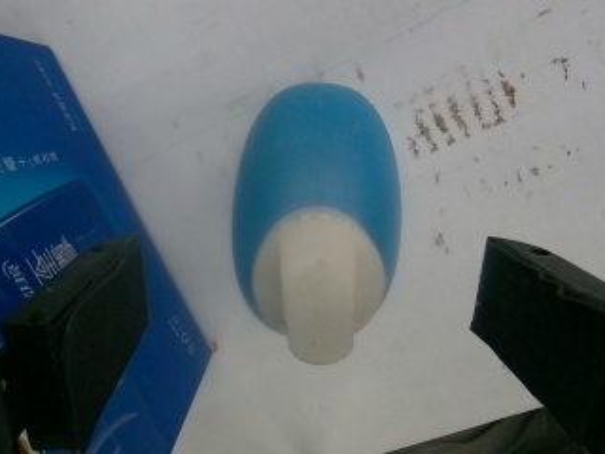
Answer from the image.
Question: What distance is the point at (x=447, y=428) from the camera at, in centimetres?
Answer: The depth of the point at (x=447, y=428) is 34.0 cm.

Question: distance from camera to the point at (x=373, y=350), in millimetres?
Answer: In camera coordinates, the point at (x=373, y=350) has a depth of 320 mm.

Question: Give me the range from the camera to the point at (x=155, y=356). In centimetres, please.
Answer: The estimated depth of the point at (x=155, y=356) from the camera is 24.2 cm.

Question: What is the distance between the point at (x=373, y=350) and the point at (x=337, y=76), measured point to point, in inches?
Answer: The segment joining the point at (x=373, y=350) and the point at (x=337, y=76) has a length of 7.9 in.

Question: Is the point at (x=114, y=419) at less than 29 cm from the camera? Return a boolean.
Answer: True

